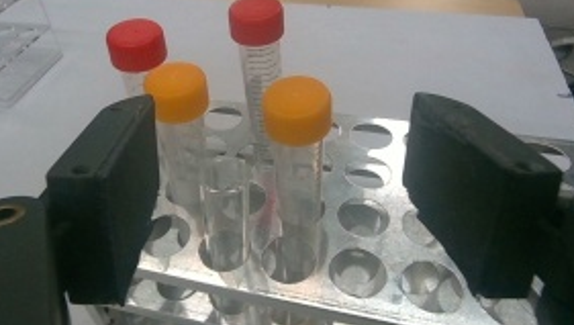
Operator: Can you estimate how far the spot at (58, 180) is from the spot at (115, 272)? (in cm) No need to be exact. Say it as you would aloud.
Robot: Two centimetres
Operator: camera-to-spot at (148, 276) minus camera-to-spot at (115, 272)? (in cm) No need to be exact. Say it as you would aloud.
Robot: Eight centimetres
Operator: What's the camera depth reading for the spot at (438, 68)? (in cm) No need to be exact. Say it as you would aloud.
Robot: Thirty-seven centimetres
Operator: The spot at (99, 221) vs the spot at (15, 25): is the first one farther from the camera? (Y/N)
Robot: N
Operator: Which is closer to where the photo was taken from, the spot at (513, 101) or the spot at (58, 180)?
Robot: The spot at (58, 180)
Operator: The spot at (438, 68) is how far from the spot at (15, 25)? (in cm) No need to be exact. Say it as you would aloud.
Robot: Thirty-five centimetres
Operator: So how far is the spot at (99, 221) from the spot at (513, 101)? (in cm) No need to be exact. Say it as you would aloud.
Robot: Thirty-four centimetres
